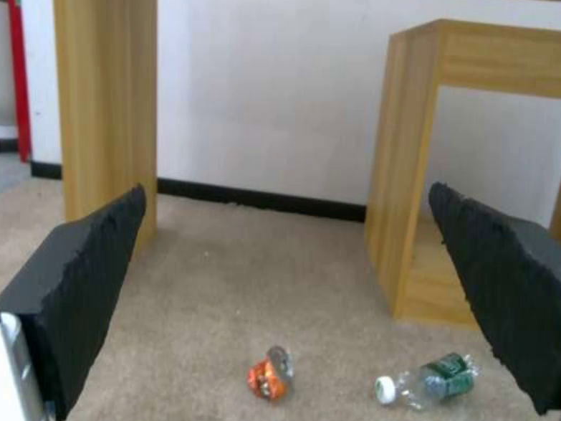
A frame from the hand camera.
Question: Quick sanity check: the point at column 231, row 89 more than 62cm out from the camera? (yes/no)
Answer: yes

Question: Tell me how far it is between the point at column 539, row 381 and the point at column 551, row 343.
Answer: 0.9cm

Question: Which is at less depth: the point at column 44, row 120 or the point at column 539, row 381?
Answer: the point at column 539, row 381

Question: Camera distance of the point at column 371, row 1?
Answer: 108.6cm

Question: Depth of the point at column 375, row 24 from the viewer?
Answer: 110.2cm

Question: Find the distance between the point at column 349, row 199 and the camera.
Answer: 123.5cm

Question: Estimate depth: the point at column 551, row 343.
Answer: 8.1cm

